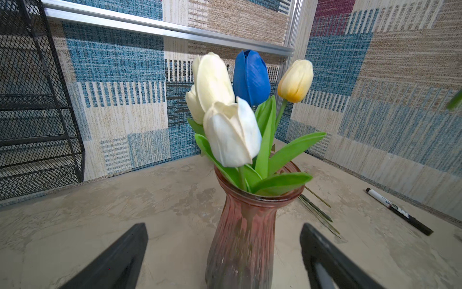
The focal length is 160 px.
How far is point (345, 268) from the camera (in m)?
0.062
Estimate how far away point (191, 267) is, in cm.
28.2
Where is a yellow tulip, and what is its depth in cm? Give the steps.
Pixel: (294, 84)
Endpoints: (284, 73), (310, 86)
Apparent size = √((310 - 284)² + (86 - 73)²) = 29 px
Real size ≈ 3.1 cm
Depth = focal length × real size / apparent size = 160 × 3.1 / 29 = 17.1 cm
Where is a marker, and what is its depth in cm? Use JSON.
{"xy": [398, 211], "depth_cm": 43.1}
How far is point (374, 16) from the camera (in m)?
0.515
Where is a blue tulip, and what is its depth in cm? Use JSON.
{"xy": [251, 82], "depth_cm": 12.9}
